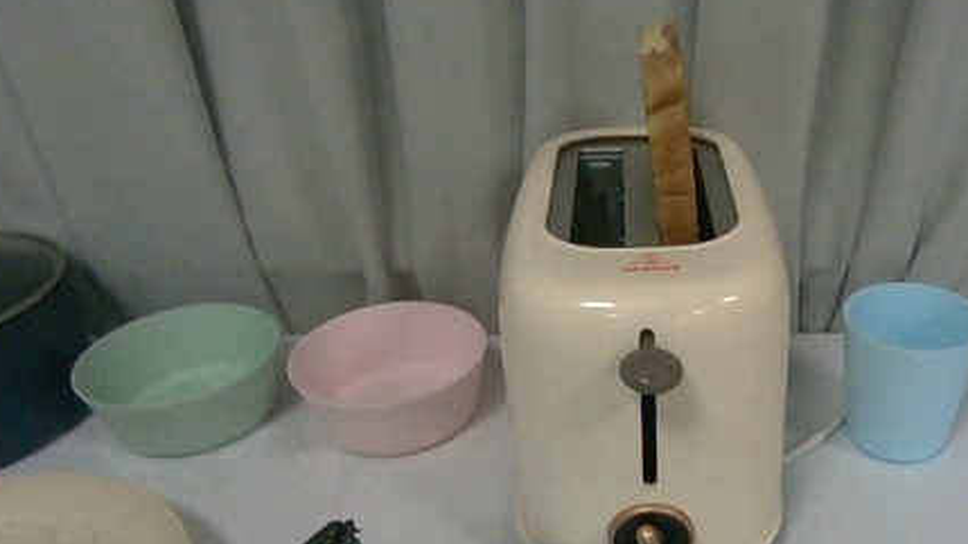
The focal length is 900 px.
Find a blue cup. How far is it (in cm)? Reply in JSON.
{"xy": [919, 402], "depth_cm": 47.7}
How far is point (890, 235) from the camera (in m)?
0.56
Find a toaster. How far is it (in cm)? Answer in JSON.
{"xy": [644, 348], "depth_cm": 34.7}
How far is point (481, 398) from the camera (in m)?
0.57
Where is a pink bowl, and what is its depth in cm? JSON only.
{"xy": [386, 375], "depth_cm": 58.1}
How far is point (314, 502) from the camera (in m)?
0.49
